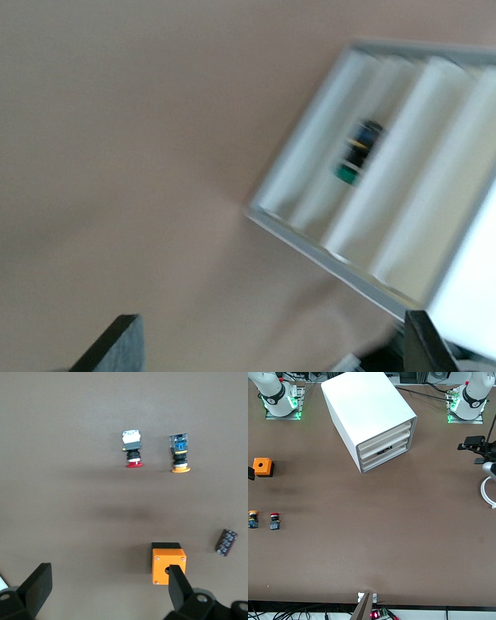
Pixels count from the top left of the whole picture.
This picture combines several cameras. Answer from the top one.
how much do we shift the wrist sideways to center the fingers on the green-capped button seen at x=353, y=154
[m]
0.070 m right
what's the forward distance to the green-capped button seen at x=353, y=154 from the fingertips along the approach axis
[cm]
about 37.8 cm
